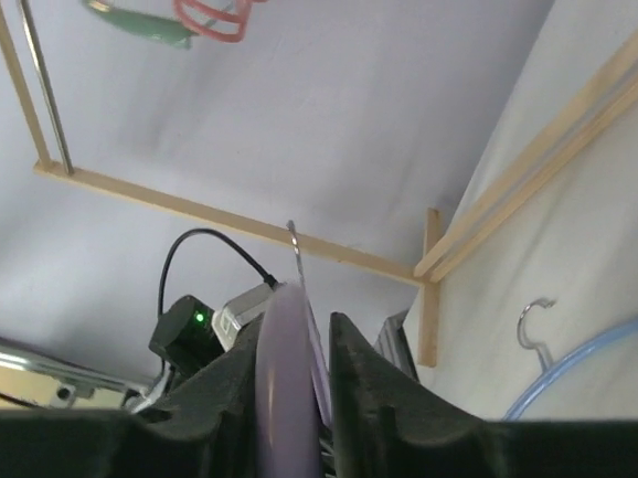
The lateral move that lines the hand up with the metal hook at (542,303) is 0.232 meters right.
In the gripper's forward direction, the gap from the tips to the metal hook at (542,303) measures 0.181 meters.
